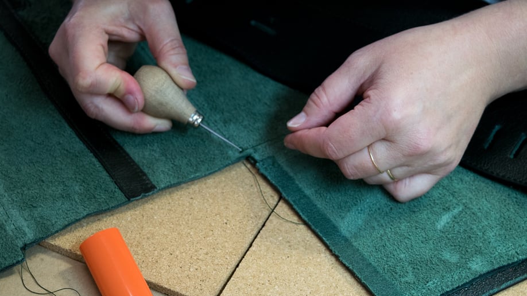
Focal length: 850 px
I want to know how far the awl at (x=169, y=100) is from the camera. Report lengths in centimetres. Depth: 55.3 centimetres.
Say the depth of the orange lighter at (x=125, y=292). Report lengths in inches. About 19.4 inches.
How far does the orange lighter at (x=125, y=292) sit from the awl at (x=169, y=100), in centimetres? The distance is about 13.4 centimetres.
